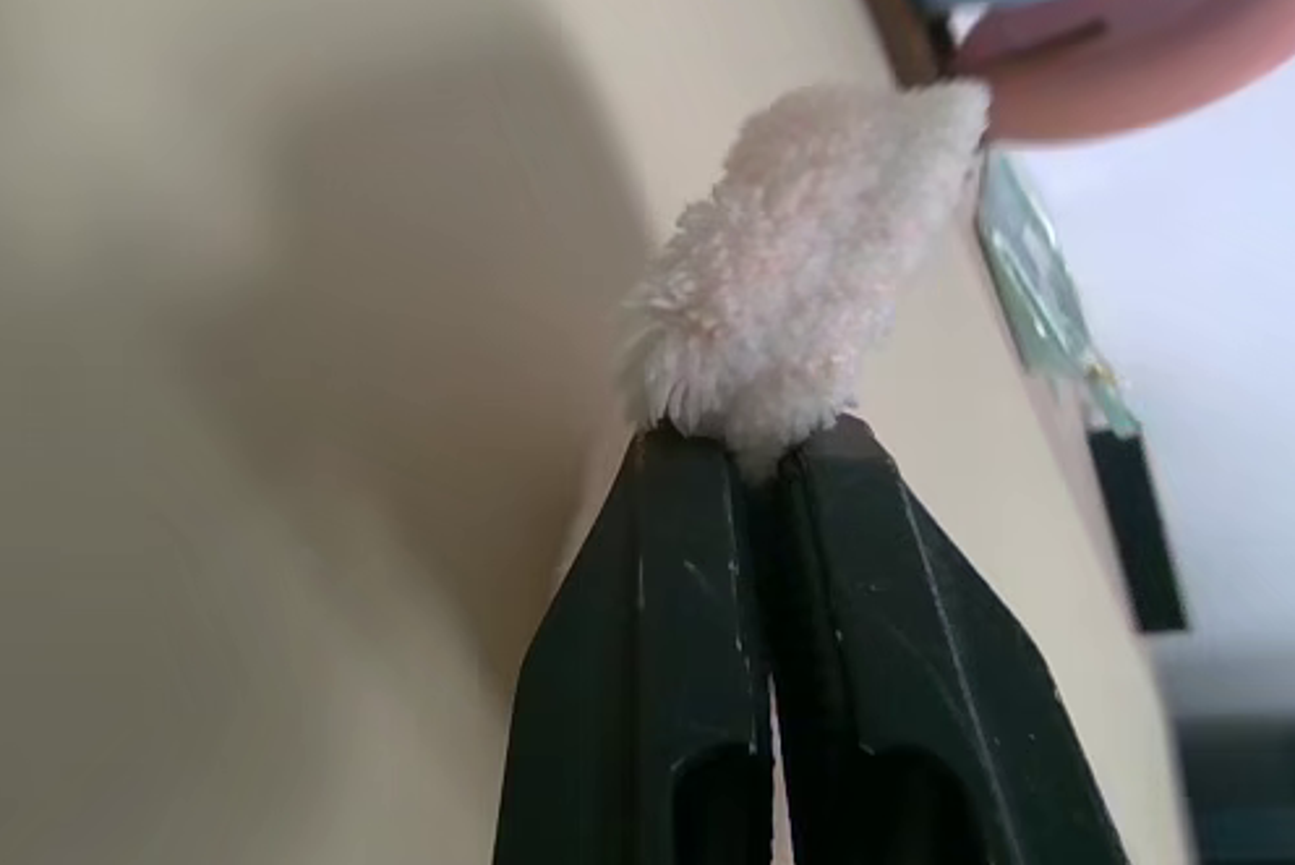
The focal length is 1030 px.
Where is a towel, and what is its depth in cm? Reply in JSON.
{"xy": [815, 246], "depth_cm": 8.7}
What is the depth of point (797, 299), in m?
0.083
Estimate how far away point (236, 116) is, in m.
0.121
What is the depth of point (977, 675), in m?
0.062
